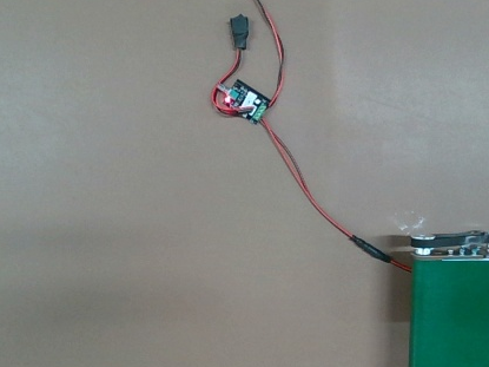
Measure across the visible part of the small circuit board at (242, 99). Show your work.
Real size ≈ 5.3 cm
Edge pixels: (227, 89), (263, 113)
Size in the image = √((263 - 227)² + (113 - 89)²) = 43 px
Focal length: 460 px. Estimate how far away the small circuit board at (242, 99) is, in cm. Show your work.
Depth = focal length × real size / size in the image = 460 × 5.3 / 43 = 56.7 cm
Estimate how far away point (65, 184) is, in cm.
57.1
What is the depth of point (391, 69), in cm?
56.8
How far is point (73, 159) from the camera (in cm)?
56.8
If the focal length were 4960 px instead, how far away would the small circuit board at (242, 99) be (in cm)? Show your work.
Depth = focal length × real size / size in the image = 4960 × 5.3 / 43 = 611.3 cm
